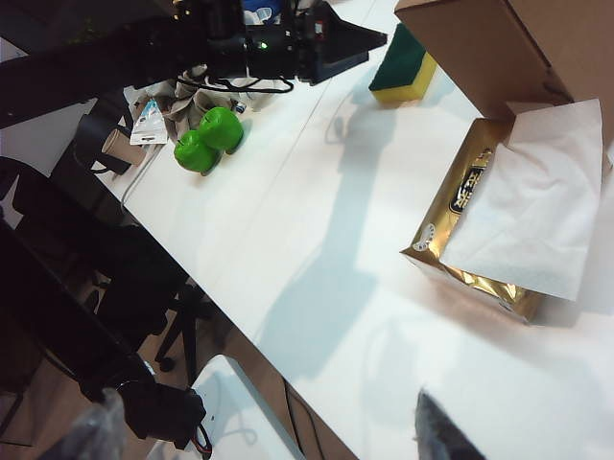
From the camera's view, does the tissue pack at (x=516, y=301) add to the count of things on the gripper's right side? yes
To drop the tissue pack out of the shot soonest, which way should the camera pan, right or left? left
